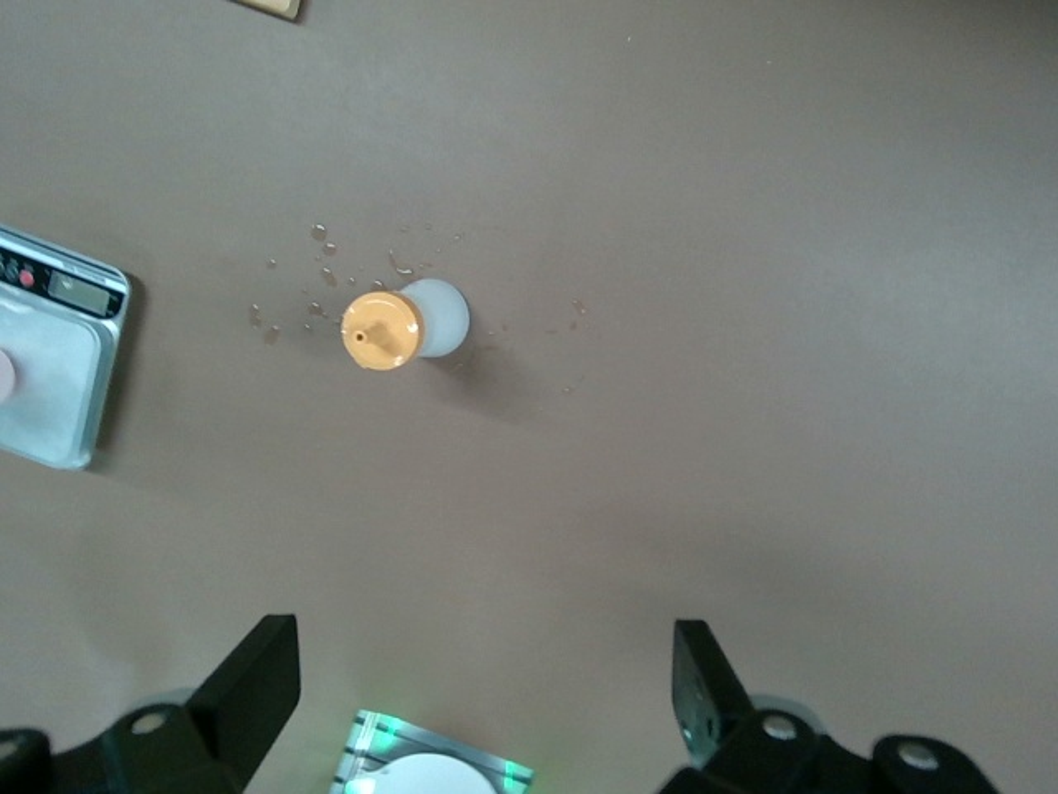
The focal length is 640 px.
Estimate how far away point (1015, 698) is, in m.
0.617
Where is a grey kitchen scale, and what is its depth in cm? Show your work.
Pixel: (63, 301)
Opposite edges: (65, 250), (65, 468)
Span in the image = 468 - 250 = 218 px
True span ≈ 20.3 cm
Distance = focal length · true span / span in the image = 640 · 20.3 / 218 = 59.6 cm
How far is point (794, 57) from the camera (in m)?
0.530
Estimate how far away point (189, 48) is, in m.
0.560
